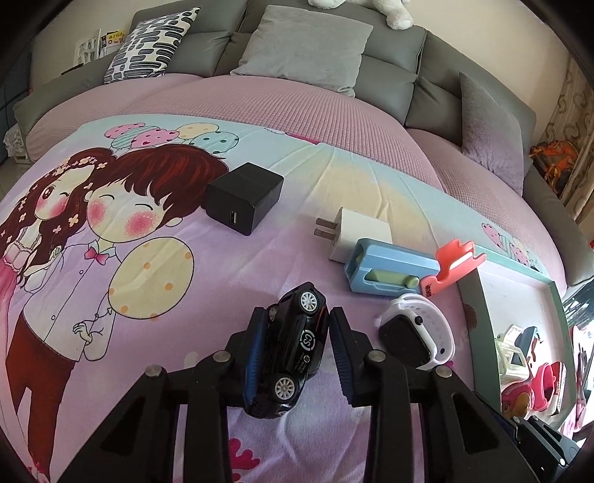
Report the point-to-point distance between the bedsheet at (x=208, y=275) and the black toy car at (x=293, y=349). 2.9 in
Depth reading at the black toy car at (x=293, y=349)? 3.8 in
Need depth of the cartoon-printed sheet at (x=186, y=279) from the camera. 5.2 in
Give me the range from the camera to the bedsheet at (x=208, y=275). 5.4 in
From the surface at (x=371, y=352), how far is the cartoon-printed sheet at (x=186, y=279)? 4.5 in
